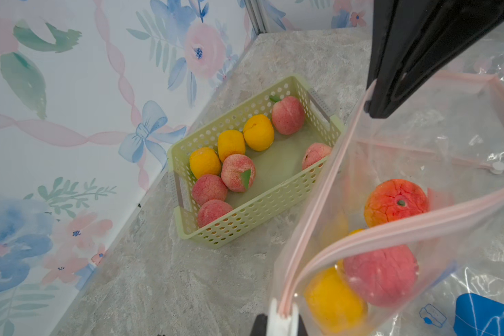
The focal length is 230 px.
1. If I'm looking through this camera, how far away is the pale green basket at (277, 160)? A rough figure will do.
46cm.
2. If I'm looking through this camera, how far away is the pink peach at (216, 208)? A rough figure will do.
38cm.
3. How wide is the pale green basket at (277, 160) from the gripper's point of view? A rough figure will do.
29cm.
